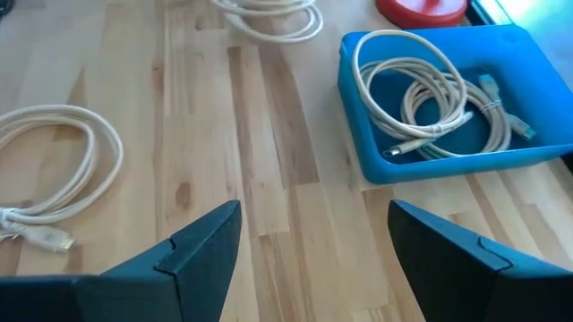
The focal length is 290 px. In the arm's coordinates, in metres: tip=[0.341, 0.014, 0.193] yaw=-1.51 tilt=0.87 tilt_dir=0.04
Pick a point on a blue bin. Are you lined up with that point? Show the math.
Blue bin: at (496, 50)
Spot straight below the gripper: (298, 280)
Gap right in the picture ≈ 0.285 m
Gap up in the picture ≈ 0.301 m
Picture right, in the arm's axes = (cos(yaw), sin(yaw)) = (cos(-1.51), sin(-1.51)) = (0.061, -0.998)
Picture up, in the arm's axes = (-sin(yaw), cos(yaw)) = (0.998, 0.061)
Move = gap right * picture right + gap up * picture up = 0.285 * (0.061, -0.998) + 0.301 * (0.998, 0.061) = (0.318, -0.266) m
Goal = tip + move = (0.341, 0.014) + (0.318, -0.266) = (0.659, -0.252) m
Length of the move = sqrt(0.318^2 + (-0.266)^2) = 0.415 m
Lined up (within 0.02 m)? 0.415 >= 0.02, so no
